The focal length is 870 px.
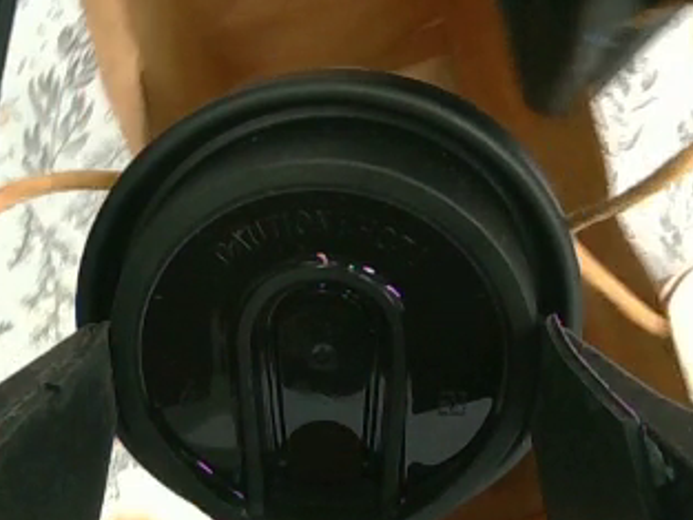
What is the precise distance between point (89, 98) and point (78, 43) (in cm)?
3.4

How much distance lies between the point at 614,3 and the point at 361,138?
0.067 meters

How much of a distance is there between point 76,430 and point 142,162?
0.045 metres

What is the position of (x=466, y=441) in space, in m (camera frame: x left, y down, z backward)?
(-0.020, 0.031, -0.148)

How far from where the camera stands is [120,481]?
483 millimetres

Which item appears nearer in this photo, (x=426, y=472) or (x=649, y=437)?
(x=649, y=437)

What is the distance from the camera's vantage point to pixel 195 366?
0.146 metres

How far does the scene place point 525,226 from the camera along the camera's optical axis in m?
0.145

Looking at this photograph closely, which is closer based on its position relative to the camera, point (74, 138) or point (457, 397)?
point (457, 397)

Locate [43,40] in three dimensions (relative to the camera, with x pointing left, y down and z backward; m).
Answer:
(0.176, -0.127, -0.498)

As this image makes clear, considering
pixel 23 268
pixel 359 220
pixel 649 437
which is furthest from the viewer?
pixel 23 268

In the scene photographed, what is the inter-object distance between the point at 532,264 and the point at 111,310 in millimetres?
72

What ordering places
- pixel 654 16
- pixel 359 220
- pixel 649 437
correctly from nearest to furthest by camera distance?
1. pixel 649 437
2. pixel 359 220
3. pixel 654 16

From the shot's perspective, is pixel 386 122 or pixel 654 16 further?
pixel 654 16

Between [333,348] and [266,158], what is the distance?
33 millimetres

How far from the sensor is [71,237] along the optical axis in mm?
491

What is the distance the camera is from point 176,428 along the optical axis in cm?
15.0

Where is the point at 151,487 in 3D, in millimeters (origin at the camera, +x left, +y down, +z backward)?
(109, 127, -486)

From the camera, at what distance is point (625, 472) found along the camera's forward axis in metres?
0.102

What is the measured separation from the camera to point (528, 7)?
20.0 centimetres

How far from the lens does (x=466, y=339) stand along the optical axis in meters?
0.142

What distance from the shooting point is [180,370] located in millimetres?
146

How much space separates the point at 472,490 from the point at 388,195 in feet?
0.174
